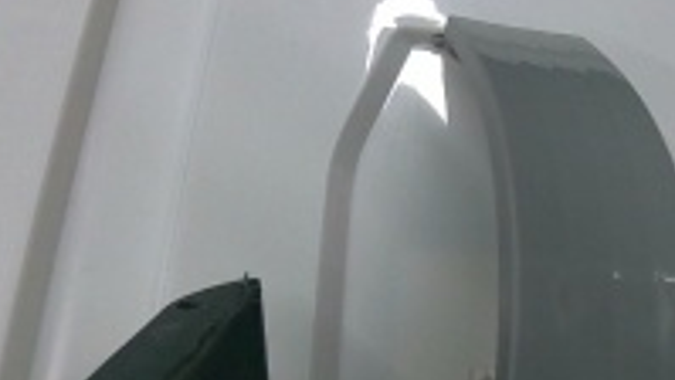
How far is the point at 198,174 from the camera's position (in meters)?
0.163

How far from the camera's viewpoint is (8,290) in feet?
0.491

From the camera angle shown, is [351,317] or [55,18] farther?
[55,18]

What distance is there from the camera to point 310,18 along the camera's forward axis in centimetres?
18.1

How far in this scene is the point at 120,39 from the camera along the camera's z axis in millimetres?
185

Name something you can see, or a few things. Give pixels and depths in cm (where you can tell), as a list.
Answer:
- white lid [178, 32]: 18.4 cm
- grey handle [588, 337]

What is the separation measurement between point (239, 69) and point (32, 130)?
0.044 metres

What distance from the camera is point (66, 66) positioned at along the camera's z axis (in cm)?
17.4

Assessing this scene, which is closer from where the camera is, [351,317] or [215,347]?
[215,347]

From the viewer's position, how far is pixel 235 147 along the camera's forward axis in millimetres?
166

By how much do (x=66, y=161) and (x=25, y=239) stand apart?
0.065 feet

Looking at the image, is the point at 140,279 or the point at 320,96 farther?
the point at 320,96

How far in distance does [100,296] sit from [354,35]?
0.264 feet

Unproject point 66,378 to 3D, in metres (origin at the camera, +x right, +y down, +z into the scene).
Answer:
(-0.047, 0.033, 0.136)

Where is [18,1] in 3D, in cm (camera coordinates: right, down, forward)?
(-6.9, -4.1, 18.4)

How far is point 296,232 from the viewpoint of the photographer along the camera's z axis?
151 millimetres

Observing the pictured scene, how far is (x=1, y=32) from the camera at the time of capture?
0.592 ft
